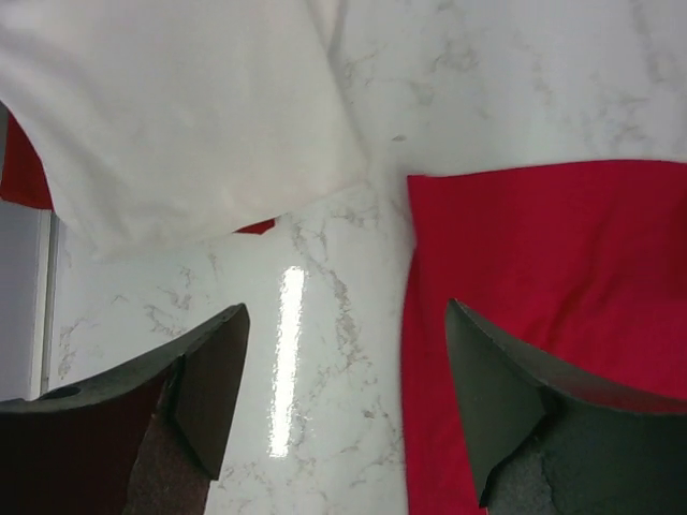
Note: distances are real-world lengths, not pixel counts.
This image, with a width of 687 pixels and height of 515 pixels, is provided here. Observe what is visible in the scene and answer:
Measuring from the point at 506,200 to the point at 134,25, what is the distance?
12.20 inches

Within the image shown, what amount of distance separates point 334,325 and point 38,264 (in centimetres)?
27.7

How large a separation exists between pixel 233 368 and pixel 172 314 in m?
0.28

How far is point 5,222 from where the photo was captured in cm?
36.6

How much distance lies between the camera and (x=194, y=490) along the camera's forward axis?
96 millimetres

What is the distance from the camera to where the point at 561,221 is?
367 millimetres

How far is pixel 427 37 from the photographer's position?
361mm

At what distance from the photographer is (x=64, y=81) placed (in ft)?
0.90

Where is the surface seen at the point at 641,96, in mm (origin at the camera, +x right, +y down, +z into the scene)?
(254, -142, 363)

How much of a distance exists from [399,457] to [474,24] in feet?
1.29

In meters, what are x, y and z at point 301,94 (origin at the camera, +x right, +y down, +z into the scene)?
(-0.035, -0.119, 0.304)

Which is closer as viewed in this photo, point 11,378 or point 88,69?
point 88,69

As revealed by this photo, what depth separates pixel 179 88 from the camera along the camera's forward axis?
285 millimetres

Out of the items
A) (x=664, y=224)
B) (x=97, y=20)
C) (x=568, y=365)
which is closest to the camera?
(x=568, y=365)

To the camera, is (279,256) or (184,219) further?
(279,256)

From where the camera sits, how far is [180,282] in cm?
37.8

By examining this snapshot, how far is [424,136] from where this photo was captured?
367 millimetres

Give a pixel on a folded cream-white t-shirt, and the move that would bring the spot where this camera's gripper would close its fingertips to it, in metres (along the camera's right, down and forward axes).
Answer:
(184, 119), offset (-0.113, -0.116, 0.141)
